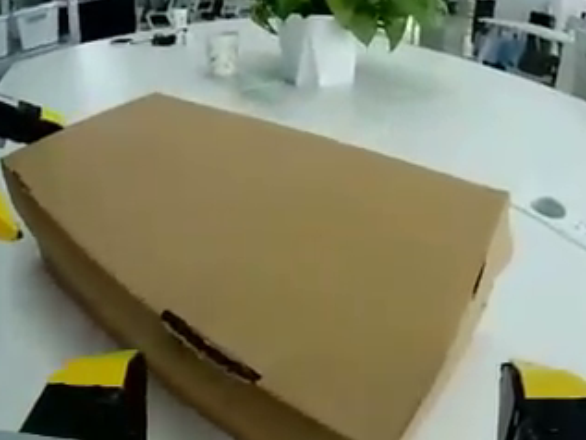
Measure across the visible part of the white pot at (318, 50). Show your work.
True size ≈ 12.9 cm
Edges: (281, 50), (355, 50)
Apparent size = 355 - 281 = 74 px
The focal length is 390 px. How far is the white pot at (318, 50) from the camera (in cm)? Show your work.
Depth = focal length * true size / apparent size = 390 * 12.9 / 74 = 68.0 cm
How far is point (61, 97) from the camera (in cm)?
63.8
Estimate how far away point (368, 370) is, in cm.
10.0
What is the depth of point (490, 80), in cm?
81.3
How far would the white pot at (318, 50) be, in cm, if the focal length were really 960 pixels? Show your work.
Depth = focal length * true size / apparent size = 960 * 12.9 / 74 = 167.4 cm
